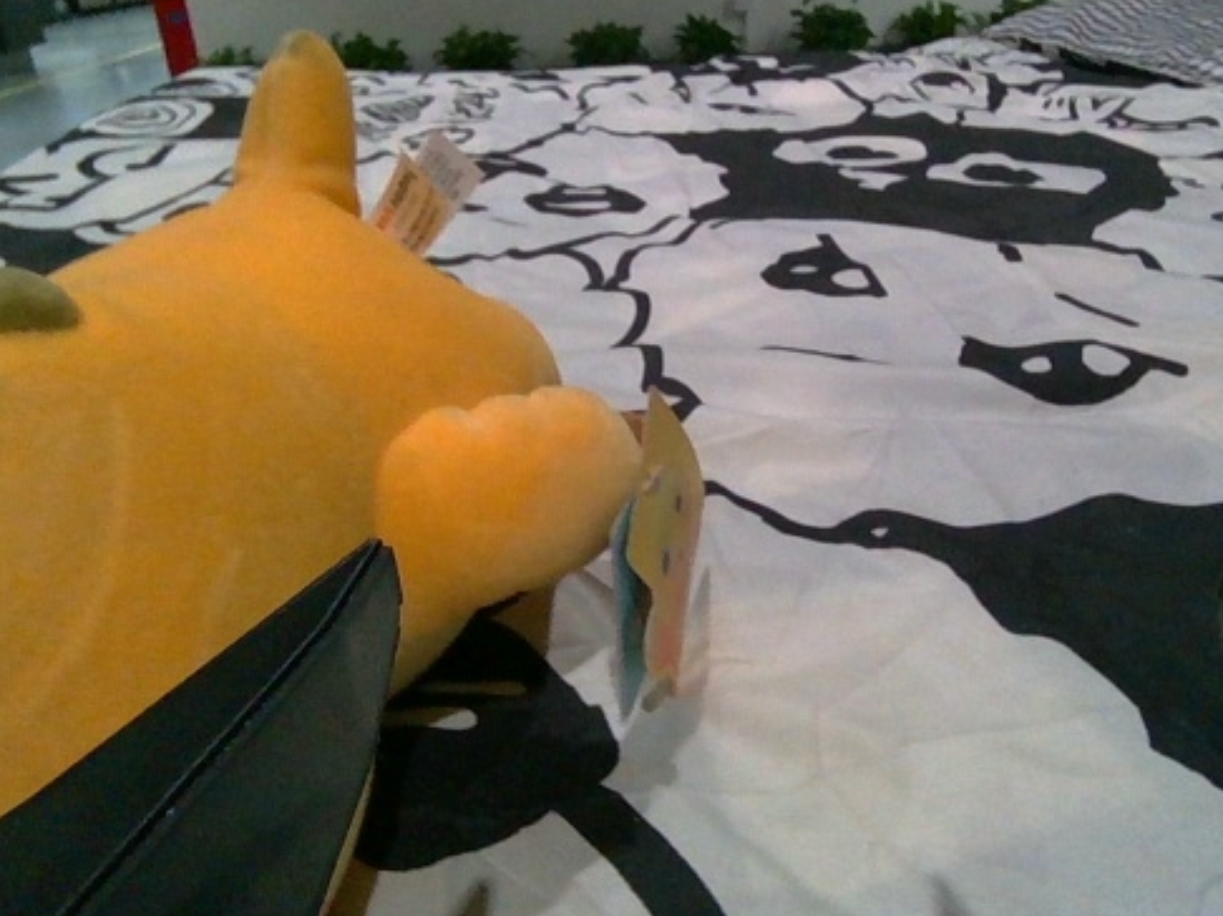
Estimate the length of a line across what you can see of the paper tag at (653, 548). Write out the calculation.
Physical size ≈ 7.6 cm
Edge pixels: (636, 709), (669, 412)
Apparent size = √((669 − 636)² + (709 − 412)²) = 299 px
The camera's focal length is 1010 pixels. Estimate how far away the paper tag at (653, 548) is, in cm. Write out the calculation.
Depth = focal length × physical size / apparent size = 1010 × 7.6 / 299 = 25.7 cm
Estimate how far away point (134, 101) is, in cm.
110.6
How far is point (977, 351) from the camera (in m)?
0.432
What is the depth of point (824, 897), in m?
0.198
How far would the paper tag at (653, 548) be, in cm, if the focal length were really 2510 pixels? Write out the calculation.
Depth = focal length × physical size / apparent size = 2510 × 7.6 / 299 = 63.8 cm
